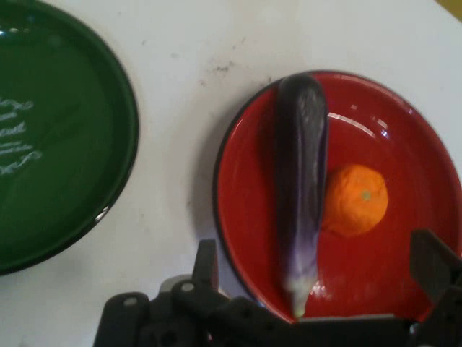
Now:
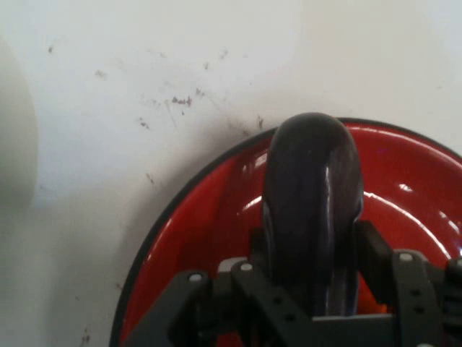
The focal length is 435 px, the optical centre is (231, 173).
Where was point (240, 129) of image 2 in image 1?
[258, 82]
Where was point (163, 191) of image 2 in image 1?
[219, 120]
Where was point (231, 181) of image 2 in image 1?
[261, 106]
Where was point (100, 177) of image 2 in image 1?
[184, 114]
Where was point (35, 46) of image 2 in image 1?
[135, 42]
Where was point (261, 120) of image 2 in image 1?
[269, 77]
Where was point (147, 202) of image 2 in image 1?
[212, 126]
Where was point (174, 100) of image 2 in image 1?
[218, 68]
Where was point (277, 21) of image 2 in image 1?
[270, 18]
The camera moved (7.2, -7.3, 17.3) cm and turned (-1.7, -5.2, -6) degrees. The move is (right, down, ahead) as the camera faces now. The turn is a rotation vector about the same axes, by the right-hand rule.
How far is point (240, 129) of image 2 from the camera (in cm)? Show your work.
In image 1: (258, 82)
Lens distortion: small
With the camera's turn undone = (258, 82) rotated by (1.7, 5.2, 6) degrees = (308, 73)
Disparity in x = 308 - 240 = 68 px
Pixels from centre = 308 - 231 = 77 px
Depth = (focal length · move right - pixels from centre · move ahead) / disparity = (435 · 7.2 - 77 · 17.3) / 68 = (3132 - 1332.1) / 68 = 1799.9 / 68 = 26.5 cm
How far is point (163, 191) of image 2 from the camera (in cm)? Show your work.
In image 1: (219, 120)
Lens distortion: small
With the camera's turn undone = (219, 120) rotated by (1.7, 5.2, 6) degrees = (265, 108)
Disparity in x = 265 - 163 = 102 px
Pixels from centre = 265 - 231 = 34 px
Depth = (focal length · move right - pixels from centre · move ahead) / disparity = (435 · 7.2 - 34 · 17.3) / 102 = (3132 - 588.2) / 102 = 2543.8 / 102 = 24.9 cm
